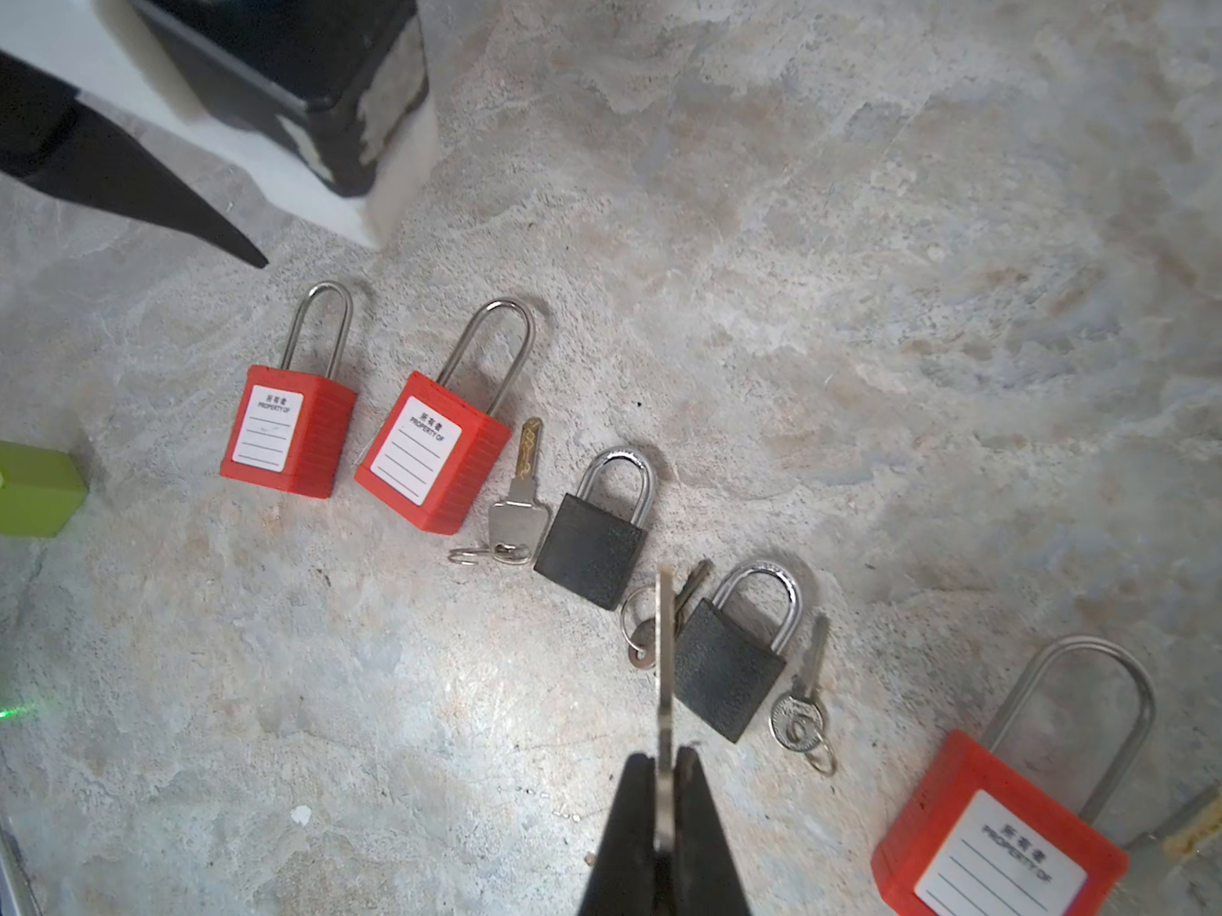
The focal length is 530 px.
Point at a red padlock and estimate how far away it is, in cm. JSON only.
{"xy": [286, 440], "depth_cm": 21.1}
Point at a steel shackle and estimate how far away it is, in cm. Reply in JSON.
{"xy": [1075, 643], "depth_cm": 14.7}
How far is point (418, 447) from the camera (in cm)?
19.5
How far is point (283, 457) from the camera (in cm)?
21.0
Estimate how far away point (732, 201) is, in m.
0.201
